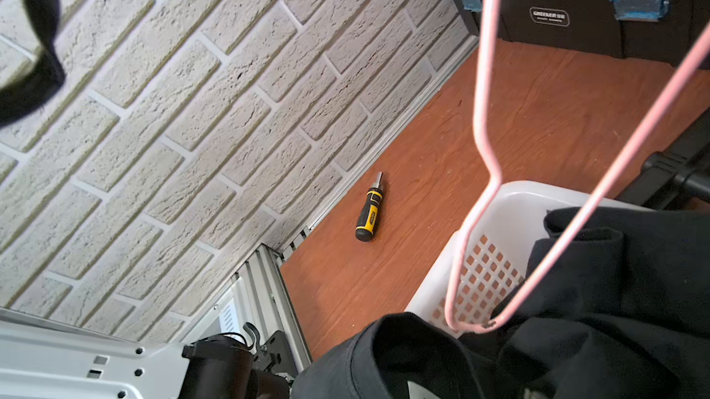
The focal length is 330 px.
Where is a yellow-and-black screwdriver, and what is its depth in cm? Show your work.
Pixel: (368, 219)
Edges: (363, 241), (376, 180)
Size in pixels = sqrt((376 - 363)^2 + (241 - 180)^2) = 62 px
Real size: about 10.0 cm
Distance from the camera = focal length * real size / size in pixels = 330 * 10.0 / 62 = 53.2 cm
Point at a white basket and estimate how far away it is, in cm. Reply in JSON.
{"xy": [510, 229], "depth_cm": 28.6}
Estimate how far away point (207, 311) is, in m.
0.659
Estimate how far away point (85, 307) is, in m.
0.556
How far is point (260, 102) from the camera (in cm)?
53.7
